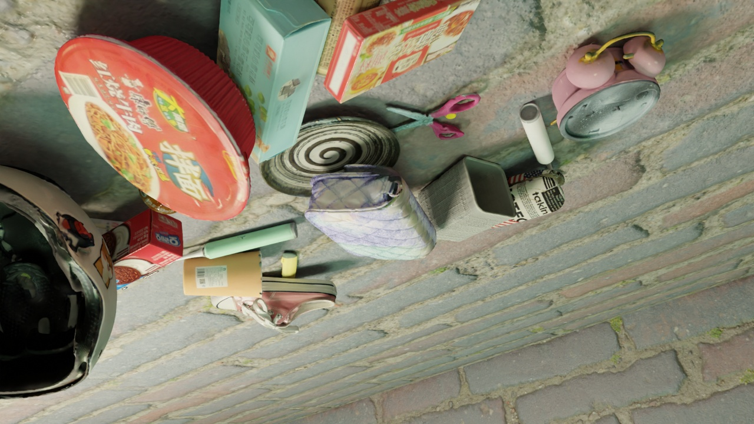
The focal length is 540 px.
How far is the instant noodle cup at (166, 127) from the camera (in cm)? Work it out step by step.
Opposite edges: (66, 41), (246, 204)
Physical span across the line of sight ≈ 21.4 cm
Apparent span = √((246 − 66)² + (204 − 41)²) = 243 px
Depth = focal length × physical span / apparent span = 540 × 21.4 / 243 = 47.6 cm
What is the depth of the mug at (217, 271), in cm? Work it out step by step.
Opposite edges: (183, 273), (262, 273)
Physical span across the line of sight ≈ 12.9 cm
Apparent span = 262 − 183 = 79 px
Depth = focal length × physical span / apparent span = 540 × 12.9 / 79 = 88.2 cm
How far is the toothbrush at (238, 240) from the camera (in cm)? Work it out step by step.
Opposite edges: (178, 259), (297, 230)
Physical span across the line of sight ≈ 19.1 cm
Apparent span = √((297 − 178)² + (259 − 230)²) = 122 px
Depth = focal length × physical span / apparent span = 540 × 19.1 / 122 = 84.5 cm
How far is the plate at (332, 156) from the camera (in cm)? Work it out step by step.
Opposite edges: (262, 175), (391, 130)
Physical span across the line of sight ≈ 17.2 cm
Apparent span = √((391 − 262)² + (175 − 130)²) = 137 px
Depth = focal length × physical span / apparent span = 540 × 17.2 / 137 = 67.8 cm
